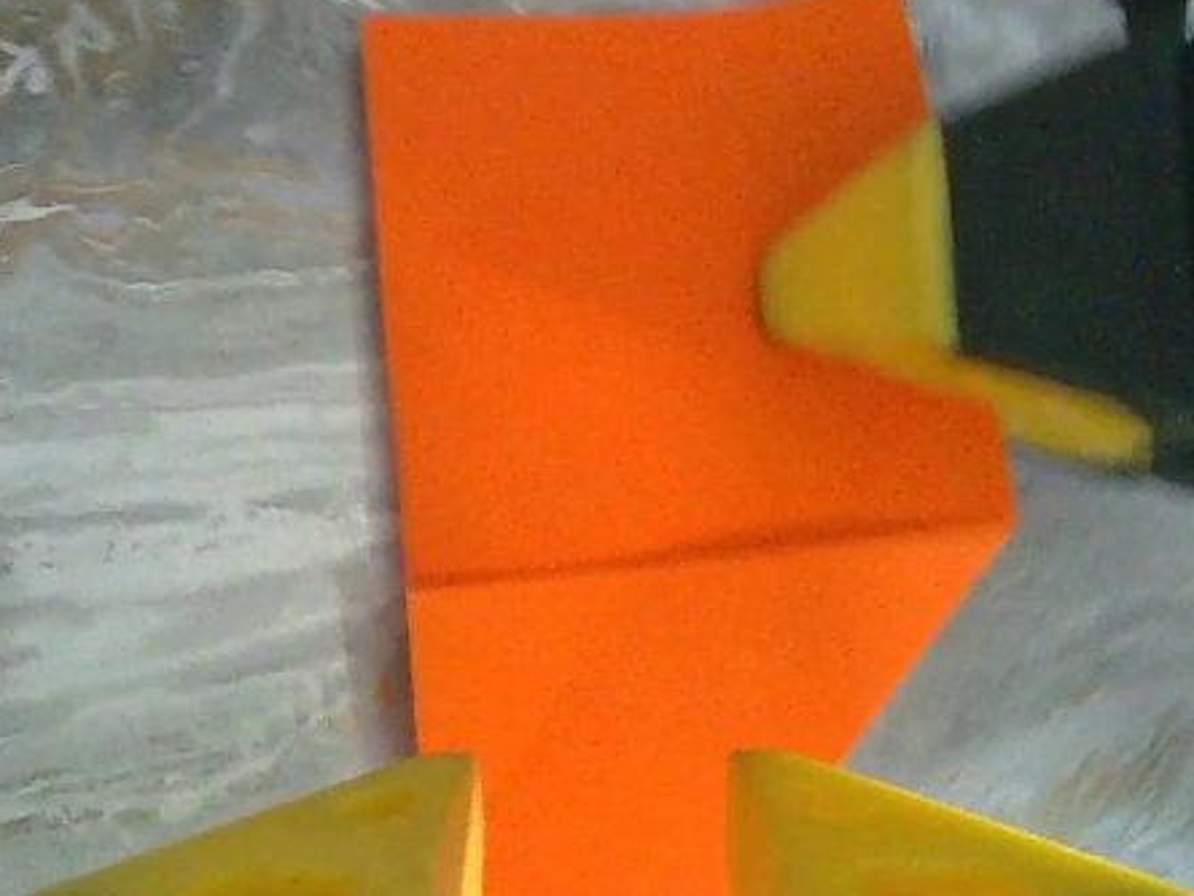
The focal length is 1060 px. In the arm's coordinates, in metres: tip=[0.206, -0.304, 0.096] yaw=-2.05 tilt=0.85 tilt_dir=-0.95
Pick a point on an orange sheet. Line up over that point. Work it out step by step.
Orange sheet: at (695, 536)
Spot straight below the gripper: (364, 775)
Offset right in the image: about 0.043 m
Offset up in the image: about 0.036 m
Image right, in the arm's axes = (cos(yaw), sin(yaw)) = (cos(-2.05), sin(-2.05)) = (-0.461, -0.887)
Image up, in the arm's axes = (-sin(yaw), cos(yaw)) = (0.887, -0.461)
Move = offset right * image right + offset up * image up = 0.043 * (-0.461, -0.887) + 0.036 * (0.887, -0.461) = (0.012, -0.055) m
Target = tip + move = (0.206, -0.304) + (0.012, -0.055) = (0.218, -0.359) m
Length of the move = sqrt(0.012^2 + (-0.055)^2) = 0.056 m
Already lined up (within 0.02 m)? 0.056 >= 0.02, so no
